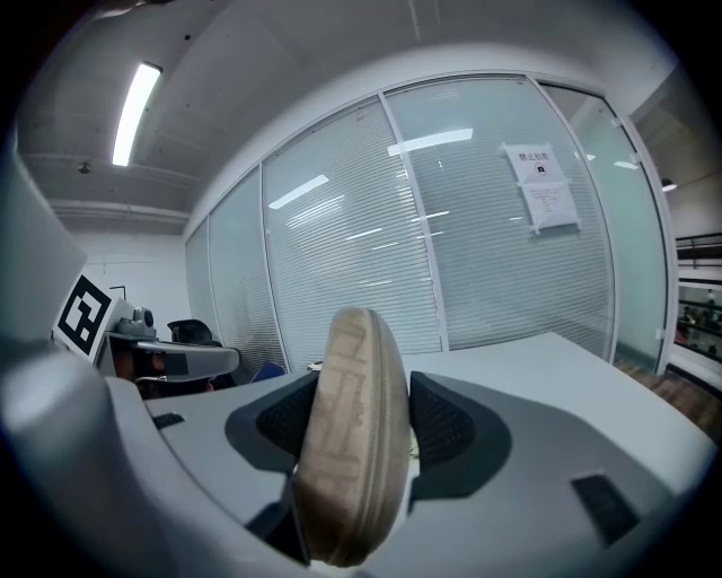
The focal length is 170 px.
Pixel (318, 272) — depth? Give it in inches. Tell me briefly.
39.5 in from the camera.
Is pixel (395, 296) at a shallower depth than pixel (302, 365)?
Yes
Camera distance of pixel (316, 166)? Give it in inches. Tell me briefly.
Around 37.5 in.
Where along the depth axis is pixel (397, 217), counting from the camera? Give it in inches. Tell me briefly.
It's roughly 31.8 in from the lens.
Work out how far pixel (496, 190) is from the camera's viewpoint. Give it in inches. Tell me briefly.
Estimated at 24.4 in.
Please tell me the depth of pixel (343, 181) as seen from the camera. Give it in inches. Tell me briefly.
Estimated at 35.2 in.
Find the real distance, not the image one, between pixel (316, 166) and pixel (397, 217). Give it in inches. Tell me briefly.
Roughly 26.5 in.
